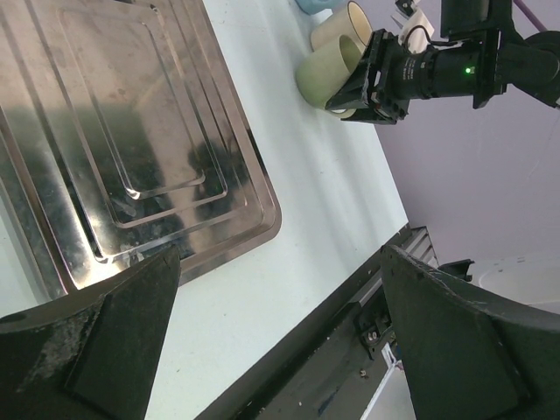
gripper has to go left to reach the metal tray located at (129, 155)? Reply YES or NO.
YES
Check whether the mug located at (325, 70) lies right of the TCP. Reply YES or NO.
YES
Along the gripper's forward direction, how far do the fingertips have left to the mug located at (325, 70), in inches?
15.9 inches
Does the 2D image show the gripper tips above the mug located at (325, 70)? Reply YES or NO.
NO
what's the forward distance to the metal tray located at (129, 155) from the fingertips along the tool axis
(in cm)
15.4 centimeters
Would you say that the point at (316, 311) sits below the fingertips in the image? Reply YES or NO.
YES
